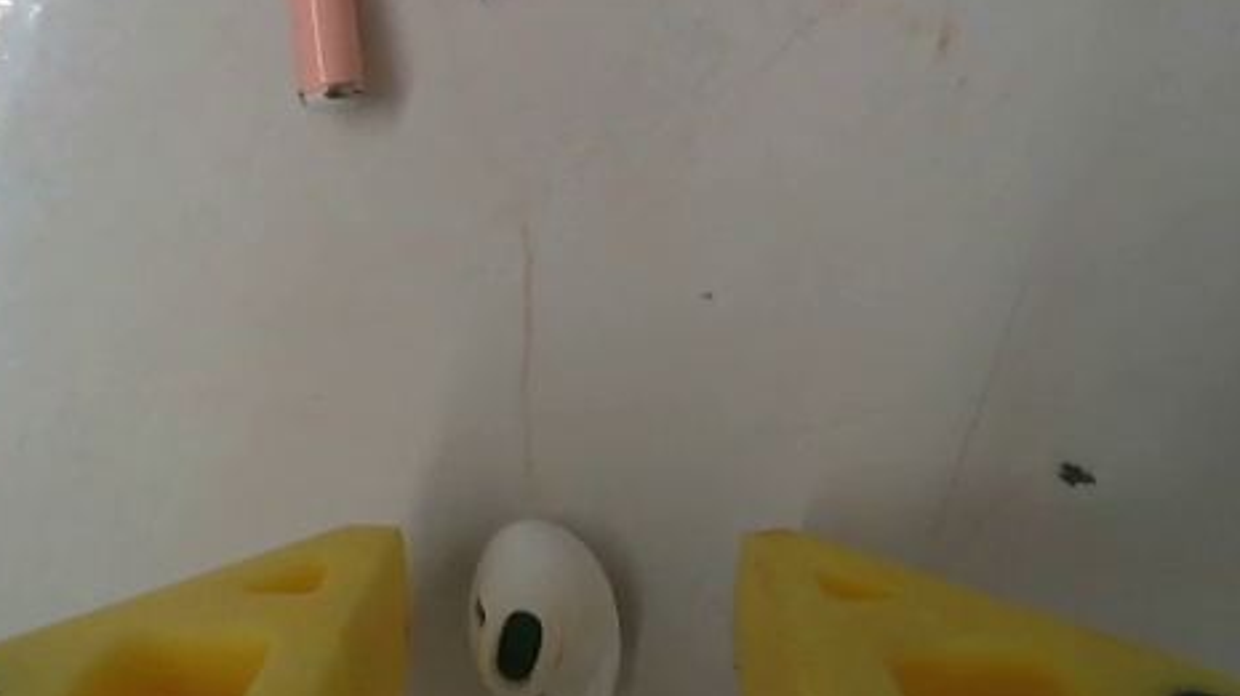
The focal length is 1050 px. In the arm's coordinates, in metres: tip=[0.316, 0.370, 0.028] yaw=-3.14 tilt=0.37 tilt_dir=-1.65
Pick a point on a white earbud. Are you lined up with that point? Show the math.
White earbud: at (542, 625)
Where the gripper would land: (570, 553)
Error right in the picture ≈ -0.003 m
Error up in the picture ≈ -0.004 m
Picture right, in the arm's axes = (cos(yaw), sin(yaw)) = (cos(-3.14), sin(-3.14)) = (-1.000, -0.002)
Picture up, in the arm's axes = (-sin(yaw), cos(yaw)) = (0.002, -1.000)
Move = error right × picture right + error up × picture up = -0.003 × (-1.000, -0.002) + (-0.004) × (0.002, -1.000) = (0.003, 0.004) m
Target = tip + move = (0.316, 0.370) + (0.003, 0.004) = (0.319, 0.374) m
Length of the move = √(0.003² + 0.004²) = 0.005 m
Lined up (within 0.02 m)? 0.005 < 0.02, so yes
